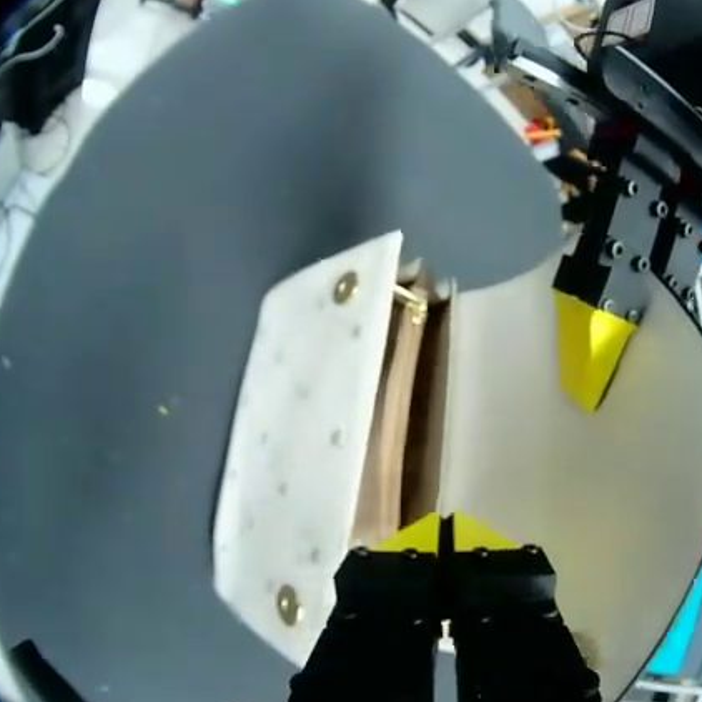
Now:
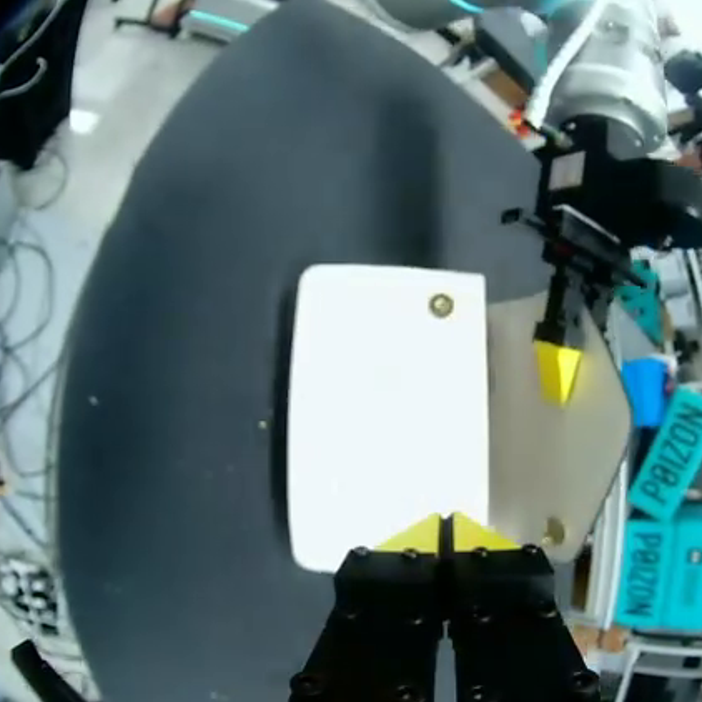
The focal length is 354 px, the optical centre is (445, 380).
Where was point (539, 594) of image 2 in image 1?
on the gripper
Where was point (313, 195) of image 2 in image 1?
[265, 165]
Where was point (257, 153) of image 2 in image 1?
[212, 120]
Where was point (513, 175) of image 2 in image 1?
[509, 173]
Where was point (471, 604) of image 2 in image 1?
on the gripper
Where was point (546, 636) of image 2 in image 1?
on the gripper
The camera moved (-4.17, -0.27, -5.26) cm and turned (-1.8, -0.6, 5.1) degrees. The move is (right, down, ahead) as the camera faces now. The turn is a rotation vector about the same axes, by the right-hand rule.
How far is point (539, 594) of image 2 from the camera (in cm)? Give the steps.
Same point in image 1: it moves with the camera, so can't triangulate
Depth ≈ 6.7 cm
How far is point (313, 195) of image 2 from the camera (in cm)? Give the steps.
Same point in image 1: (265, 165)
Lens distortion: too large to triangulate
Depth ≈ 27.1 cm
